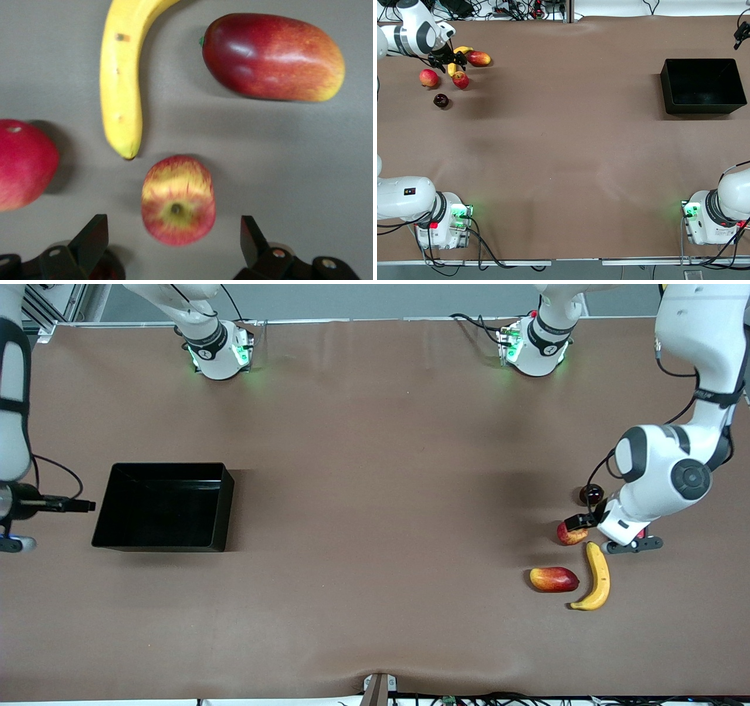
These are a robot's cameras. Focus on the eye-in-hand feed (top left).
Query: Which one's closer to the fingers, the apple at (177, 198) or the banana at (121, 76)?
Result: the apple
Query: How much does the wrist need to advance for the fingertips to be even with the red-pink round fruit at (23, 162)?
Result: 2.1 cm
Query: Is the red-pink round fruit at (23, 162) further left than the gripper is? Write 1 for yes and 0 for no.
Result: 1
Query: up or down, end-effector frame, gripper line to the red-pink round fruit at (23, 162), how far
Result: 4.4 cm up
